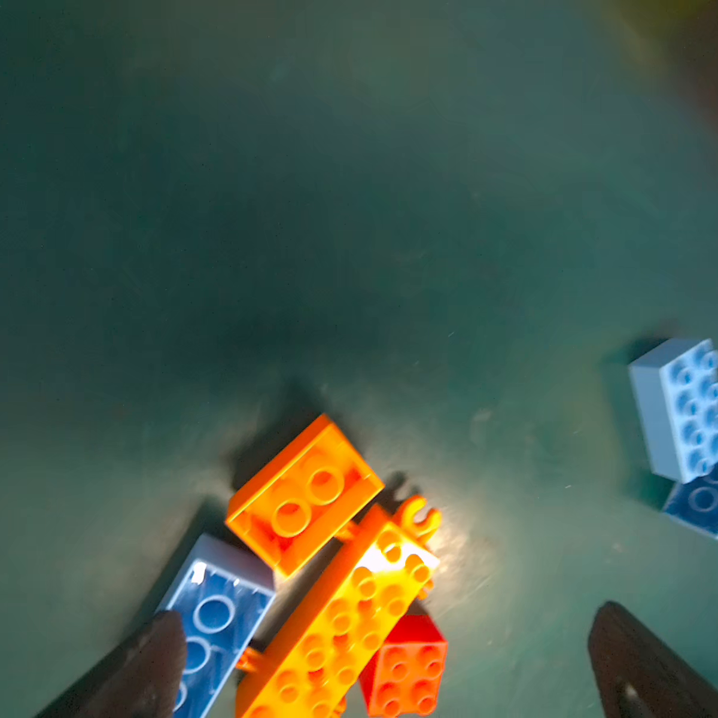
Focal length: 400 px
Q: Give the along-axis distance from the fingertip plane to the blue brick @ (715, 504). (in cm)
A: Around 10.3 cm to go.
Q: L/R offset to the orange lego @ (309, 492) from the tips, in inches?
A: 1.0 in left, more or less.
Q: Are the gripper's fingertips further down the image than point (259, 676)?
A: No.
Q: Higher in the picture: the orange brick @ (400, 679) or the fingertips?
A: The fingertips are higher in the picture.
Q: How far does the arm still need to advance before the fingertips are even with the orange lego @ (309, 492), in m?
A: Still 0.059 m.
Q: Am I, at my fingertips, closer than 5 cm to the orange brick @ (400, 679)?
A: no
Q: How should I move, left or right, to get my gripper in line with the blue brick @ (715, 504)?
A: Right, judging by the image.
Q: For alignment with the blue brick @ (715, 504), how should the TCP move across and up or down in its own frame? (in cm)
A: Move the gripper 18.0 cm right and 5.5 cm down.
